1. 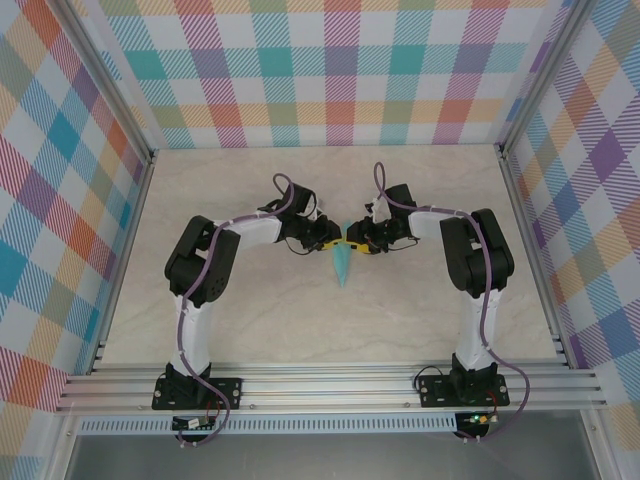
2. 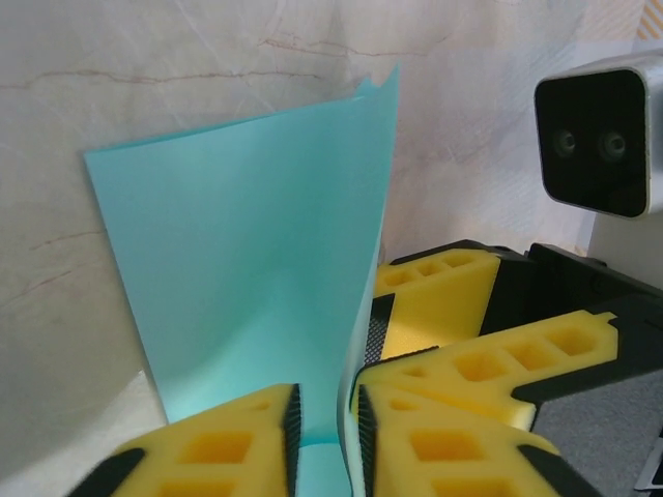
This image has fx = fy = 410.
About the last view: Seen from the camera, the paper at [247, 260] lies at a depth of 10.5 cm.
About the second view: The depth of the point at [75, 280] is 7.5 cm.
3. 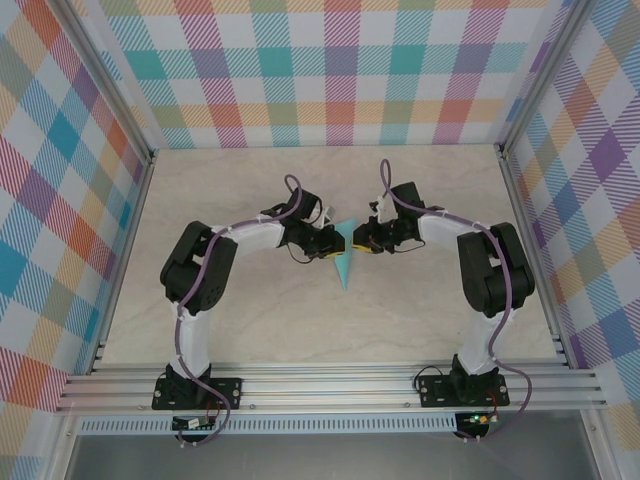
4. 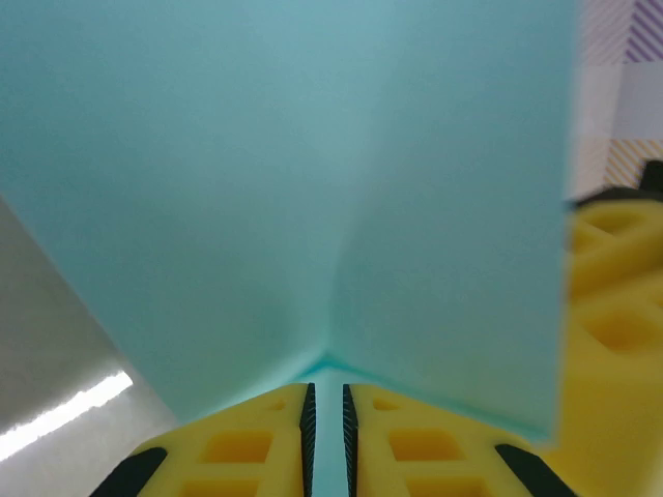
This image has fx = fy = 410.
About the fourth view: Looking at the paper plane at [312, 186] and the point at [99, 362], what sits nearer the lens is the point at [99, 362].
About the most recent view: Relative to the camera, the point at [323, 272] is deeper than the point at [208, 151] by 4.1 cm.
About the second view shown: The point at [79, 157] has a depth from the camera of 7.0 cm.
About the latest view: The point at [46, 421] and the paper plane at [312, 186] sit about 9.3 cm from each other.
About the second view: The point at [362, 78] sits 12.0 cm from the camera.
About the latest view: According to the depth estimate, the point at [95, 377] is 9.4 cm from the camera.
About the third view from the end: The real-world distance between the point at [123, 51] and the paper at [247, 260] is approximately 5.3 cm.
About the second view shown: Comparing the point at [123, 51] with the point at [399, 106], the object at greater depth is the point at [399, 106].
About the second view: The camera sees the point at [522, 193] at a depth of 27.5 cm.
